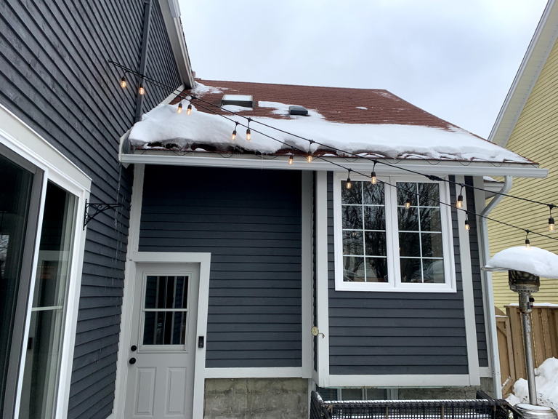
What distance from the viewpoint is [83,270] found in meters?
3.28

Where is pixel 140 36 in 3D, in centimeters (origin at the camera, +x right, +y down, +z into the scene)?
(-168, -211, 475)

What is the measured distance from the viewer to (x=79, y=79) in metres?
3.07

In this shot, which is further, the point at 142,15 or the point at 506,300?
the point at 506,300

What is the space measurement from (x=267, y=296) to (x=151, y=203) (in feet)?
6.04

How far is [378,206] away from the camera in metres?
4.57

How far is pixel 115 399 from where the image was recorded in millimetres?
4316

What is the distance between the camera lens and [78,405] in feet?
10.9

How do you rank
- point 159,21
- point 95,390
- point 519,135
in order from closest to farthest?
1. point 95,390
2. point 159,21
3. point 519,135

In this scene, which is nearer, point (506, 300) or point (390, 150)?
point (390, 150)

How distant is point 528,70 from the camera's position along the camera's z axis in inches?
360

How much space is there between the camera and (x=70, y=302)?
3055 mm

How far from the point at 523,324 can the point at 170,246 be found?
3.74 meters

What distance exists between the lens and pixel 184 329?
186 inches

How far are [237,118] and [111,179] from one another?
1.83 m

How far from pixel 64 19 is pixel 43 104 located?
715mm

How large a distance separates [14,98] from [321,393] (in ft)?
13.3

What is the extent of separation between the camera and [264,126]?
4797mm

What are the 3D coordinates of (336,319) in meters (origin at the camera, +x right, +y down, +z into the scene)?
(0.62, 1.19, 4.24)

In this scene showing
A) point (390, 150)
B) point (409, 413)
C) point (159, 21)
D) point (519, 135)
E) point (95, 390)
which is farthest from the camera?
point (519, 135)

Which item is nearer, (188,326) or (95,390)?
(95,390)

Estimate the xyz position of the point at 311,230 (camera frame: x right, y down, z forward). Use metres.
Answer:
(0.41, 0.27, 4.90)

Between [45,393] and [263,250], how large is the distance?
270cm
